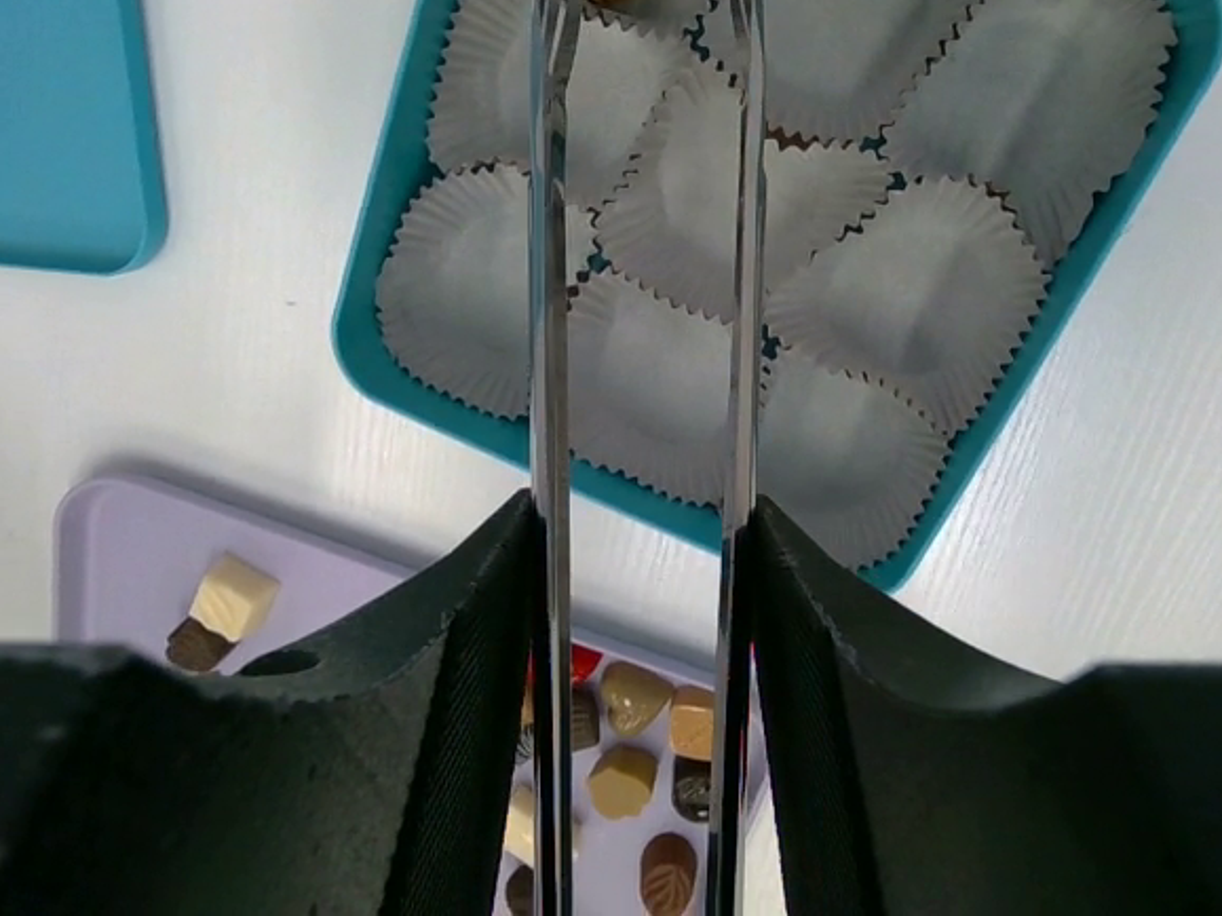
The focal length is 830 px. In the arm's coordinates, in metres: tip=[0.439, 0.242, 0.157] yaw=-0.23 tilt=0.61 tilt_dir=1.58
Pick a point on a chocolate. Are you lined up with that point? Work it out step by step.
Chocolate: pixel (670, 857)
Spot straight below the gripper: (713, 355)
Offset right in the image ≈ -0.012 m
Offset up in the image ≈ -0.214 m
Image right, in the arm's axes = (cos(yaw), sin(yaw)) = (cos(-0.23), sin(-0.23)) = (0.974, -0.228)
Image up, in the arm's axes = (-sin(yaw), cos(yaw)) = (0.228, 0.974)
Move = offset right × image right + offset up × image up = -0.012 × (0.974, -0.228) + (-0.214) × (0.228, 0.974) = (-0.060, -0.206) m
New position = tip + move = (0.439, 0.242) + (-0.060, -0.206) = (0.379, 0.036) m
Length of the move = √((-0.060)² + (-0.206)²) = 0.215 m
Lined up (within 0.02 m)? 0.215 ≥ 0.02, so no
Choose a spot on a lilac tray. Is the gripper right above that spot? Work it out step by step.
Lilac tray: pixel (136, 541)
Spot straight below the gripper: (713, 355)
Offset right in the image ≈ -0.239 m
Offset up in the image ≈ -0.092 m
Image right, in the arm's axes = (cos(yaw), sin(yaw)) = (cos(-0.23), sin(-0.23)) = (0.974, -0.228)
Image up, in the arm's axes = (-sin(yaw), cos(yaw)) = (0.228, 0.974)
Move = offset right × image right + offset up × image up = -0.239 × (0.974, -0.228) + (-0.092) × (0.228, 0.974) = (-0.254, -0.035) m
New position = tip + move = (0.439, 0.242) + (-0.254, -0.035) = (0.185, 0.207) m
Length of the move = √((-0.254)² + (-0.035)²) = 0.256 m
Lined up (within 0.02 m)? 0.256 ≥ 0.02, so no
